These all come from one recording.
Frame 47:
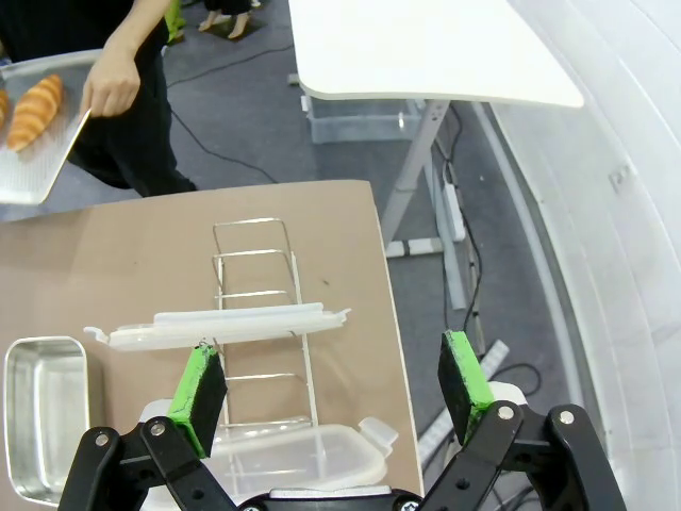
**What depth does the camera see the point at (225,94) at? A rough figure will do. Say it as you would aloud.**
one hundred seventy-four centimetres

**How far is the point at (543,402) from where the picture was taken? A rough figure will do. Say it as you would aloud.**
one hundred twenty-six centimetres

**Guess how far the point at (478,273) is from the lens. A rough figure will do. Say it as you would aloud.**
one hundred forty-six centimetres

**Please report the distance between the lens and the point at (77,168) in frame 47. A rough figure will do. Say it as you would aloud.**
one hundred fifty centimetres

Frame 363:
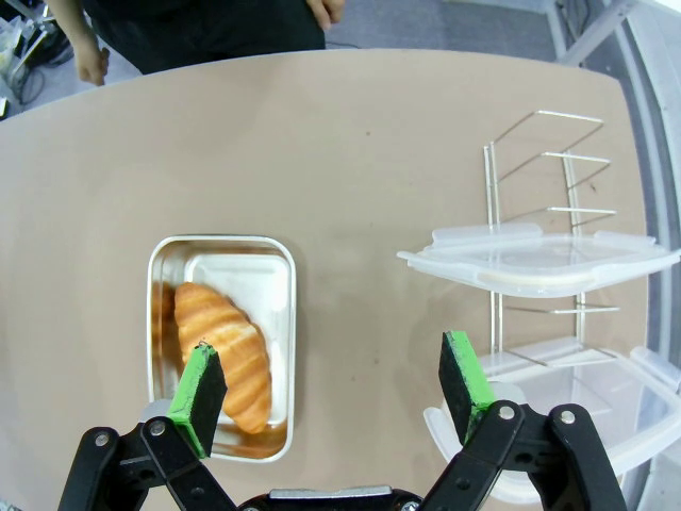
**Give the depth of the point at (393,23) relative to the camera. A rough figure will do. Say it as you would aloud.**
one hundred twenty-four centimetres

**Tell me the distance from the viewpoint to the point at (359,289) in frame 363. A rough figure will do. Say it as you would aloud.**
thirty-four centimetres

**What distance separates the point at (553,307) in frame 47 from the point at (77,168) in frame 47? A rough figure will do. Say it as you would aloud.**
two hundred twenty centimetres

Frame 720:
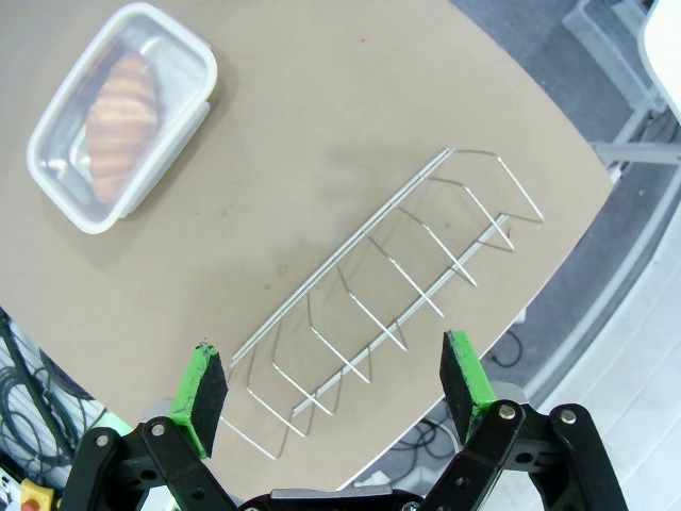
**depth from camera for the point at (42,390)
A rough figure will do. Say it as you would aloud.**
fifty-three centimetres

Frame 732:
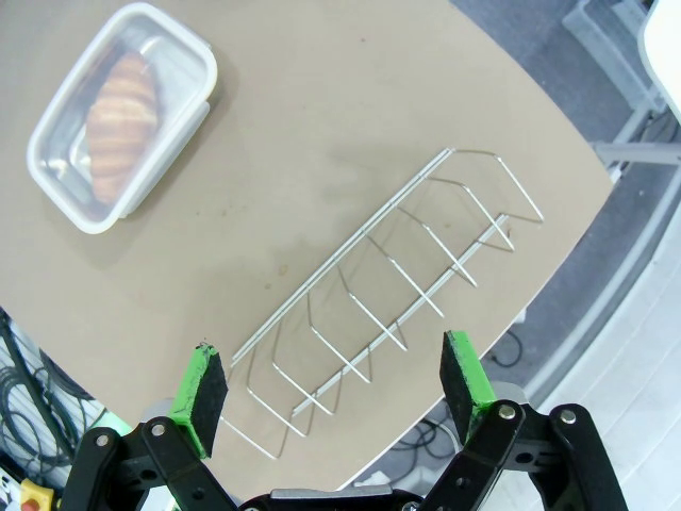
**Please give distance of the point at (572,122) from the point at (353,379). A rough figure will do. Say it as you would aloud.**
one hundred thirty-three centimetres

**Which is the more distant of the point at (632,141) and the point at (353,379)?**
the point at (632,141)

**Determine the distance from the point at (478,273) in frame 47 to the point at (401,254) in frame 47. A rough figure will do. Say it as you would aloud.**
thirty-two centimetres

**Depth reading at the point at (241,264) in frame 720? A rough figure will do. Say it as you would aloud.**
thirty-seven centimetres

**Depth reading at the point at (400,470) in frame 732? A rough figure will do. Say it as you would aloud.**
one hundred fifty centimetres

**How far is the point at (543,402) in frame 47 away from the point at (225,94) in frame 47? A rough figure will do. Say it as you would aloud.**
one hundred ninety-seven centimetres

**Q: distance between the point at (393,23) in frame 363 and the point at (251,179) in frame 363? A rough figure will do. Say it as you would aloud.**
one hundred twenty-four centimetres

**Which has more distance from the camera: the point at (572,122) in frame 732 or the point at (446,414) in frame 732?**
the point at (446,414) in frame 732

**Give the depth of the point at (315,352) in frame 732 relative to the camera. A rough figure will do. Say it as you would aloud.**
thirty-nine centimetres

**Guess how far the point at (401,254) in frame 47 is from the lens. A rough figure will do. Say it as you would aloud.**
one hundred forty-five centimetres

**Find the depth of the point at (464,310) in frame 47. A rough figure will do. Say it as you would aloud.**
one hundred thirty-nine centimetres

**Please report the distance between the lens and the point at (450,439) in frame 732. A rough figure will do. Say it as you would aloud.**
one hundred forty-eight centimetres

